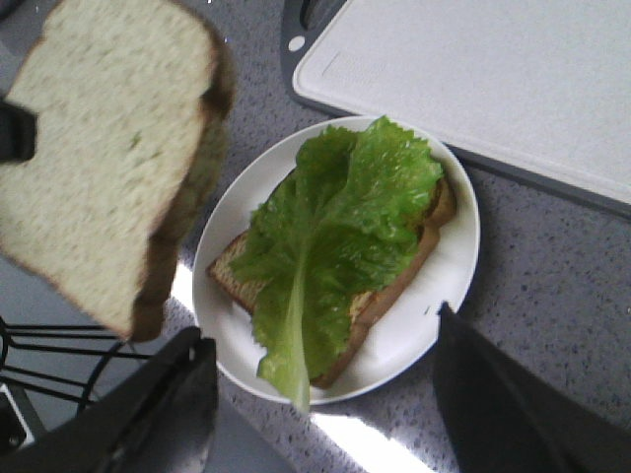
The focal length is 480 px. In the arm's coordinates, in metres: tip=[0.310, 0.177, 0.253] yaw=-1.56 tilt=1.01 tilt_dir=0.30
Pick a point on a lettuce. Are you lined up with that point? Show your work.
Lettuce: pixel (335, 227)
Going straight down, the gripper lands at: (457, 449)
Gap right in the picture ~ -0.033 m
Gap up in the picture ~ 0.101 m
Picture right, in the arm's axes = (cos(yaw), sin(yaw)) = (cos(-1.56), sin(-1.56)) = (0.011, -1.000)
Picture up, in the arm's axes = (-sin(yaw), cos(yaw)) = (1.000, 0.011)
Move = gap right * picture right + gap up * picture up = -0.033 * (0.011, -1.000) + 0.101 * (1.000, 0.011) = (0.101, 0.034) m
Goal = tip + move = (0.310, 0.177) + (0.101, 0.034) = (0.411, 0.211) m
Distance to move = sqrt(0.101**2 + 0.034**2) = 0.107 m
Lined up (within 0.02 m)? 0.107 >= 0.02, so no
